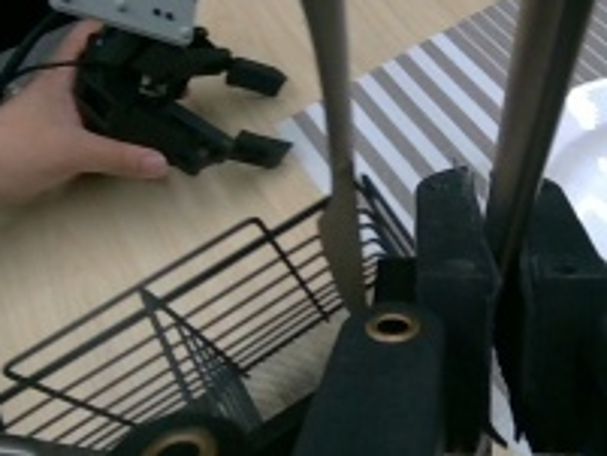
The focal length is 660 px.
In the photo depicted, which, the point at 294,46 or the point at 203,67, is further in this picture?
the point at 294,46

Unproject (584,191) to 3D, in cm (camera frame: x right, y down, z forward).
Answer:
(17.7, -2.2, 39.2)

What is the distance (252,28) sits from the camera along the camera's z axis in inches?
21.50

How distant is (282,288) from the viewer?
424mm

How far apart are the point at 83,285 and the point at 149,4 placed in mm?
189

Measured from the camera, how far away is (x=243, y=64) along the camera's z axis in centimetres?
47.5

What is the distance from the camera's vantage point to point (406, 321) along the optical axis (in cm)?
7.2

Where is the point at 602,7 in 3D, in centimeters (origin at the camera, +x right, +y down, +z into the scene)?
(23.2, -17.2, 47.1)

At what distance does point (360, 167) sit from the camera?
1.488ft

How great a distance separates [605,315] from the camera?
0.070m

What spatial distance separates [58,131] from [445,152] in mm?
242

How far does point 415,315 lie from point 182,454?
27 mm

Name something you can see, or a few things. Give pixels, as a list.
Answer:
- flat steel handle (563,13)

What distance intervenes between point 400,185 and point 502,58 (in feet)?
0.433

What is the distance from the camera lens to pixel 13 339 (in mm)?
454

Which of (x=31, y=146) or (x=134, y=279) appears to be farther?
(x=134, y=279)

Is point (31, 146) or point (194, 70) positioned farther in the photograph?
point (194, 70)

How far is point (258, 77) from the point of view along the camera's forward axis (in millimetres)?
483
